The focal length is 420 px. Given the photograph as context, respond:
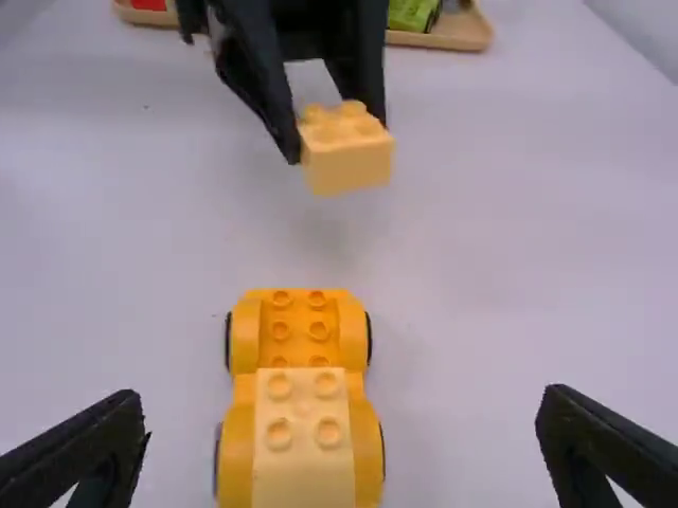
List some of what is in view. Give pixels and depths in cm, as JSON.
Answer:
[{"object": "pale yellow block", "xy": [302, 466], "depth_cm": 13.0}]

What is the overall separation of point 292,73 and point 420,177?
0.522ft

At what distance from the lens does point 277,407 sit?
140 millimetres

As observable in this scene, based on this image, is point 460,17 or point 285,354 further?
point 460,17

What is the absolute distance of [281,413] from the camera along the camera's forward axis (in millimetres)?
139

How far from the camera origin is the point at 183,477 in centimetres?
15.8

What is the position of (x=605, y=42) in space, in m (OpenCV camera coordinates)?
(0.316, -0.258, 0.490)

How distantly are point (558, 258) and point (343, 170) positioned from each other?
17.1cm

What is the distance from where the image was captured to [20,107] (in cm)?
29.0

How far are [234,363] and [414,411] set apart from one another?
8.2 centimetres

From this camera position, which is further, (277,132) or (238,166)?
(238,166)

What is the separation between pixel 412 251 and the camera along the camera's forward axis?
24.5cm

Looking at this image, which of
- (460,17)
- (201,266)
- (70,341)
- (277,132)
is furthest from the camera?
(460,17)

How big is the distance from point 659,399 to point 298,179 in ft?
0.762

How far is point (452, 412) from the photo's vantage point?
0.612 feet

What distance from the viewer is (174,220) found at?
240 millimetres

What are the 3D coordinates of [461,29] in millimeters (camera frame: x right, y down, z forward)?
(134, -255, 456)

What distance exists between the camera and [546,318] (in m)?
0.225
